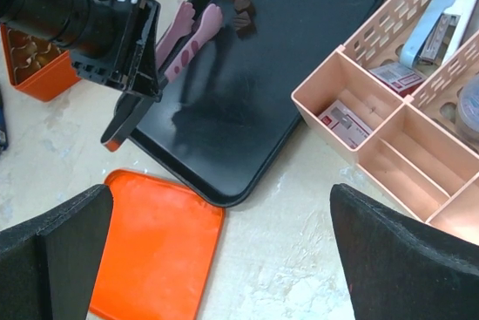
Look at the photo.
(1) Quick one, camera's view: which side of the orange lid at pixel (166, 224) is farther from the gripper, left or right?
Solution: left
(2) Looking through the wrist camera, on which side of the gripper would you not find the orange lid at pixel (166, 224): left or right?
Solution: right
